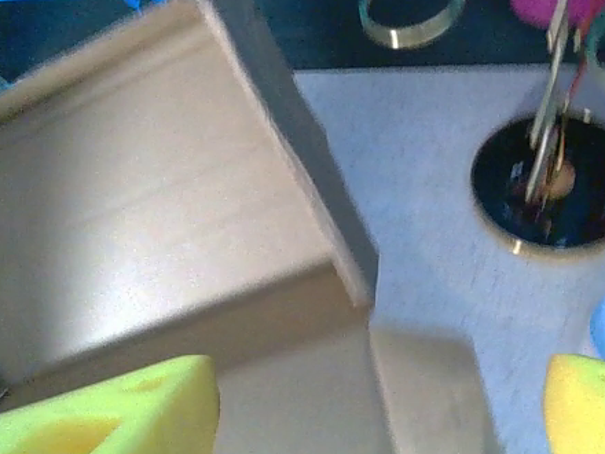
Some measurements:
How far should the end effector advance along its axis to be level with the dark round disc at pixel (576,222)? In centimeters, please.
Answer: 34.4 cm.
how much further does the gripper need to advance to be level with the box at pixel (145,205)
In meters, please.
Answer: About 0.200 m, forward only.
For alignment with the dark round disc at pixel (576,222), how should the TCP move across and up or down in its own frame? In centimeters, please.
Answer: It's 17.8 cm to the right and 16.9 cm down in the gripper's frame.
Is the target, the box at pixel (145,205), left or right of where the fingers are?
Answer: Going by the photo, left.
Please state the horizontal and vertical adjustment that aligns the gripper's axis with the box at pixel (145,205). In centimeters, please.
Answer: The sideways and vertical offset from the gripper's axis to the box at pixel (145,205) is 13.2 cm to the left and 7.5 cm down.
